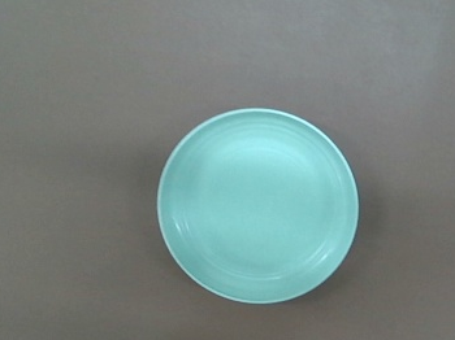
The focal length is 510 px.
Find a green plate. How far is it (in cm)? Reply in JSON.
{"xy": [259, 203], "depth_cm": 51.6}
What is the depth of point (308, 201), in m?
0.51
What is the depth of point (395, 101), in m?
0.49
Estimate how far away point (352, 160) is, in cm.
50.6
